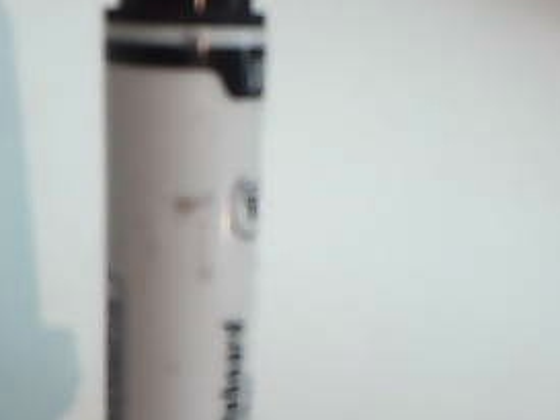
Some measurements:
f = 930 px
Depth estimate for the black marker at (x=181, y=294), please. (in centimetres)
8.4 centimetres
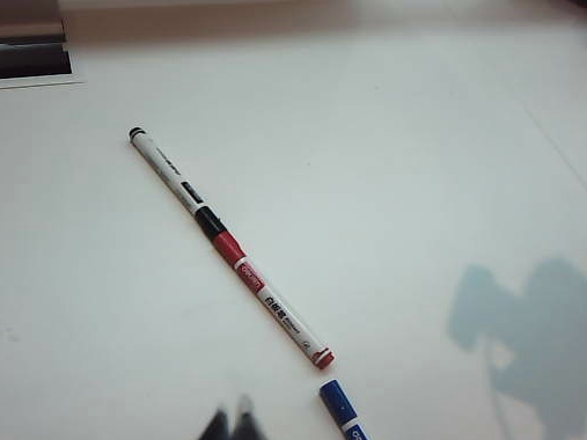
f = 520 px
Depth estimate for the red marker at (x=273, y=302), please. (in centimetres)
43.3 centimetres
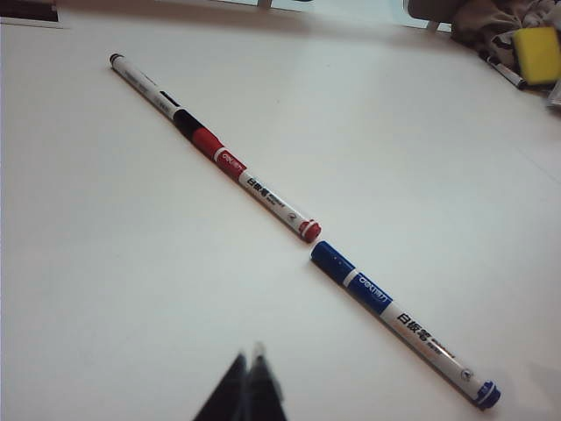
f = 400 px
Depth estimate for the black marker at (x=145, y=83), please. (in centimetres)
38.7 centimetres
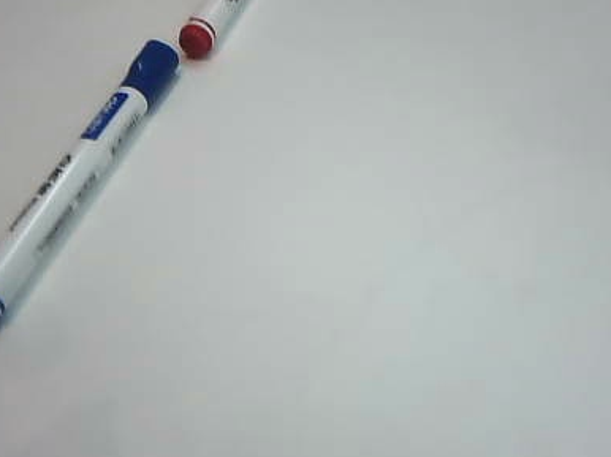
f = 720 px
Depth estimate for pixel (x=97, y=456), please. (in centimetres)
19.9 centimetres
